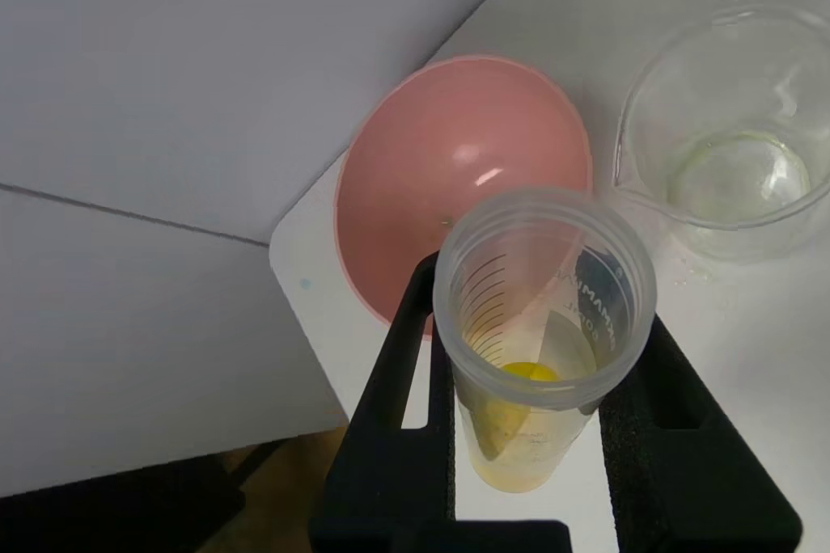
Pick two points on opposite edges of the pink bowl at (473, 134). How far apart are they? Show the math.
True size ≈ 14.7 cm
Edge pixels: (336, 238), (563, 95)
Size in pixels = √((563 − 336)² + (238 − 95)²) = 268 px
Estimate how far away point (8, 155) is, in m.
0.265
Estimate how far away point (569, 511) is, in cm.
30.6
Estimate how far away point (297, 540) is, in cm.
136.5
